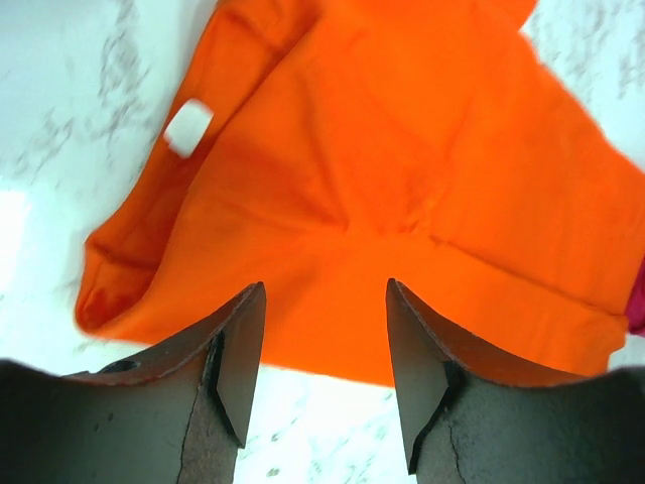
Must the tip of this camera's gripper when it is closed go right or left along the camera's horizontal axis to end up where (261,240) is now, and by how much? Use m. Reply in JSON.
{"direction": "left", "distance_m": 0.039}

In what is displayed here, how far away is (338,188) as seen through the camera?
0.862 feet

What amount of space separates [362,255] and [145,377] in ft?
0.735

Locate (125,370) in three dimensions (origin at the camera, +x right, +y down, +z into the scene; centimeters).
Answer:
(-3.6, 2.3, 7.0)

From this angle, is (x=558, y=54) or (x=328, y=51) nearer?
(x=328, y=51)

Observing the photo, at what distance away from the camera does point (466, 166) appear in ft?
1.054

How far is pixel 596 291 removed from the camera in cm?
46.3

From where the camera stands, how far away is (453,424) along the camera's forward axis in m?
0.071

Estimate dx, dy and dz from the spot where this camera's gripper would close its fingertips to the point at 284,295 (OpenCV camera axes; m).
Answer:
(-0.026, 0.015, 0.104)

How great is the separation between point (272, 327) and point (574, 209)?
35.2 cm

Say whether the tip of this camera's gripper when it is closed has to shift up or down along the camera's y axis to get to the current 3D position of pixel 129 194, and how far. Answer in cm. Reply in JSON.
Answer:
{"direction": "up", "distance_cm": 4.5}

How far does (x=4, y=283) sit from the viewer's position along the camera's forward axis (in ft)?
0.604

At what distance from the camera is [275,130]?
0.775ft

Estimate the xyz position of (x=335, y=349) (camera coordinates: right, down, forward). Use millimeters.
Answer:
(5, 75, 279)

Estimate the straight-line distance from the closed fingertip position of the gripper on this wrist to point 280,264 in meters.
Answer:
0.103

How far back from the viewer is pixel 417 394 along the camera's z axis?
0.325 ft

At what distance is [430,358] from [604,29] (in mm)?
502

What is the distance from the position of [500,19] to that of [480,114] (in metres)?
0.073

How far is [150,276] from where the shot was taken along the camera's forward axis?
0.216 m

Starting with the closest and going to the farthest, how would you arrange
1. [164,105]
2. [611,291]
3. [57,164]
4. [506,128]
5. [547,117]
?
[57,164] → [164,105] → [506,128] → [547,117] → [611,291]

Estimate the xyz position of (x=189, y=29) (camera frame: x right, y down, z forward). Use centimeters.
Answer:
(-7.5, -11.6, 21.3)

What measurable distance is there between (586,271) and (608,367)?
0.526 feet

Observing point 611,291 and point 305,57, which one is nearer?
point 305,57

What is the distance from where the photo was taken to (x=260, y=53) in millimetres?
230

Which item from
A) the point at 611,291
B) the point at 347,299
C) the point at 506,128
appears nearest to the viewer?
the point at 347,299

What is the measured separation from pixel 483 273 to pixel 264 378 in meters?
0.212
